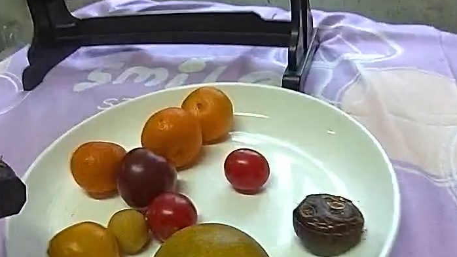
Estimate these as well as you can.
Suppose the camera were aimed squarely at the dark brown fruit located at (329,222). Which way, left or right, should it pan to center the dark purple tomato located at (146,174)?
Left.

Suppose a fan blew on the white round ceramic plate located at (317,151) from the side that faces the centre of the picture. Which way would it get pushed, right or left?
Right.

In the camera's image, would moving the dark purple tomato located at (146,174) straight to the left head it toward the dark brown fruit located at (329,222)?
No.

